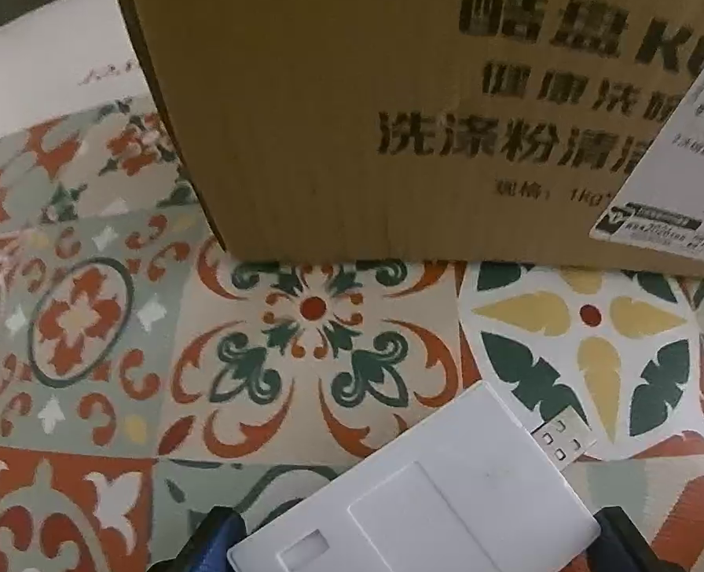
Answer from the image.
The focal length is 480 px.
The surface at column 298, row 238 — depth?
approx. 14.9 centimetres

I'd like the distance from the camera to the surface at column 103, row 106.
approx. 24.4 centimetres

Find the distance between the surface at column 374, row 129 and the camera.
approx. 11.1 centimetres

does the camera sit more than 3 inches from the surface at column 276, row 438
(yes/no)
yes

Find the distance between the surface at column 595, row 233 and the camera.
approx. 13.6 centimetres

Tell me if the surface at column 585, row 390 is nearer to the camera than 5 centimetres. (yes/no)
no

